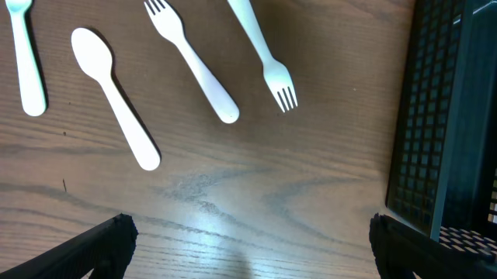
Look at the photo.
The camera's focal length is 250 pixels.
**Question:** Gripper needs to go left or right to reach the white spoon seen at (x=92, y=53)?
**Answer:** Confirmed: left.

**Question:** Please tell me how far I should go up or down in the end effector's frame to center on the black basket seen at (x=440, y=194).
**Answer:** Move 0.054 meters down.

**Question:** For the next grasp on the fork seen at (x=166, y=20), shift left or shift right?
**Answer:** left

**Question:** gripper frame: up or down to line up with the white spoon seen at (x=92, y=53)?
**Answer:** It's up in the gripper's frame.

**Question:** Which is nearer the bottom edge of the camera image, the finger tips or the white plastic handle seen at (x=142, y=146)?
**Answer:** The finger tips are nearer the bottom of the camera image than the white plastic handle seen at (x=142, y=146).

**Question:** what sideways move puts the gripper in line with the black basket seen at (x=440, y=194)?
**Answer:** 0.152 meters right, approximately.

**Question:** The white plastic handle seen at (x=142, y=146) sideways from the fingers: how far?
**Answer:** About 0.114 meters left, I think.

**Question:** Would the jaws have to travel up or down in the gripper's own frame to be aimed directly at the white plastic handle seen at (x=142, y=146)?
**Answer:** Move down.

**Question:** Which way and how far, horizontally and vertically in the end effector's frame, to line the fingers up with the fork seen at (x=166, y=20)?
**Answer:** Move 0.089 meters left and 0.069 meters up.

